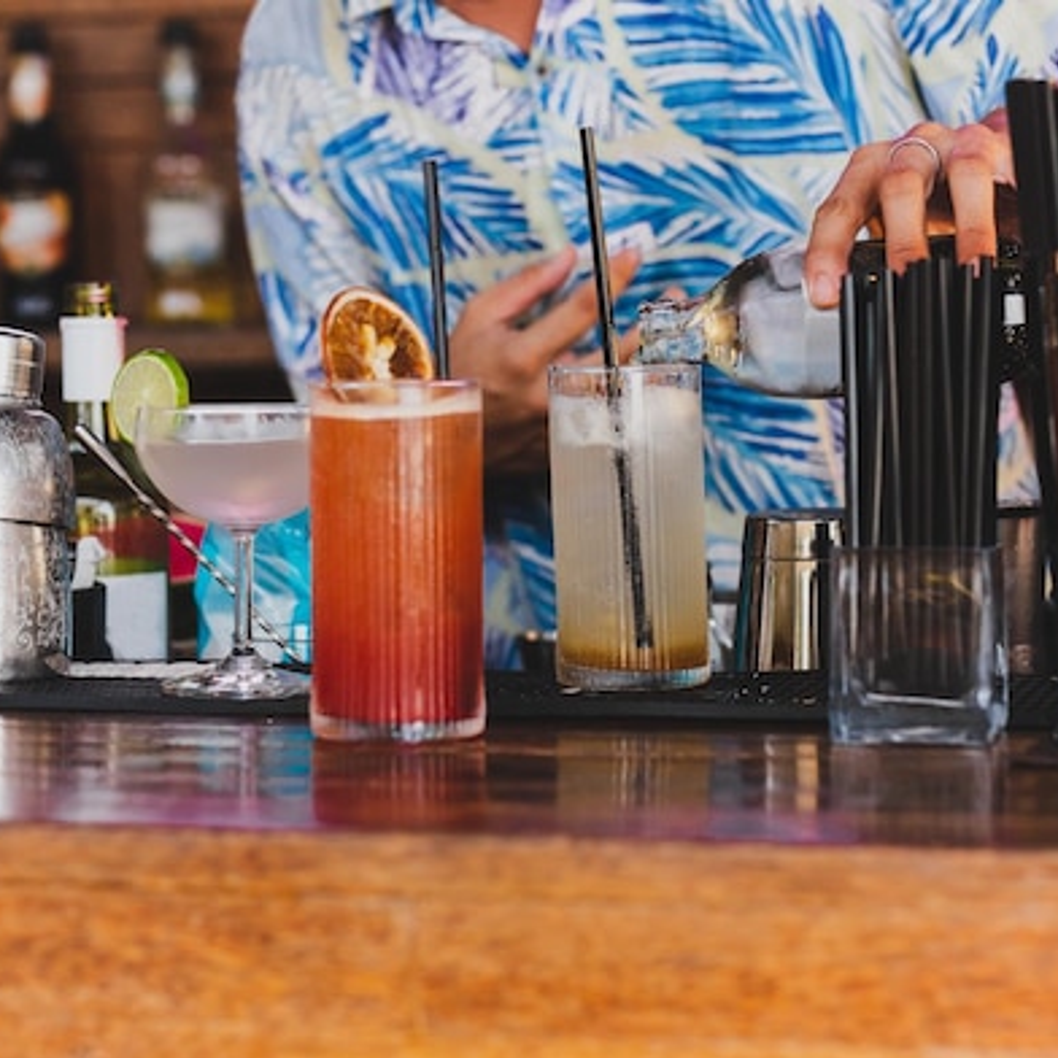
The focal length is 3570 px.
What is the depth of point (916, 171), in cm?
158.3
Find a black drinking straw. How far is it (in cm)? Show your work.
Location: (611, 381)
Endpoints: (584, 128), (643, 646)
Apparent span = sqrt((643 - 584)^2 + (646 - 128)^2) = 521 px
True span ≈ 22.6 cm
Distance from the camera = focal length * true span / apparent span = 3570 * 22.6 / 521 = 154.9 cm
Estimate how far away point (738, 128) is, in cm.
212.4
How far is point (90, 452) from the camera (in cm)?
175.0
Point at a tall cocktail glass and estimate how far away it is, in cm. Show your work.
Location: (398, 560)
Endpoints: (398, 381), (398, 740)
Apparent span = 740 - 381 = 359 px
True span ≈ 14.5 cm
Distance from the camera = focal length * true span / apparent span = 3570 * 14.5 / 359 = 144.2 cm
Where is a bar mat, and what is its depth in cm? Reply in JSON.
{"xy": [503, 697], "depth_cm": 153.2}
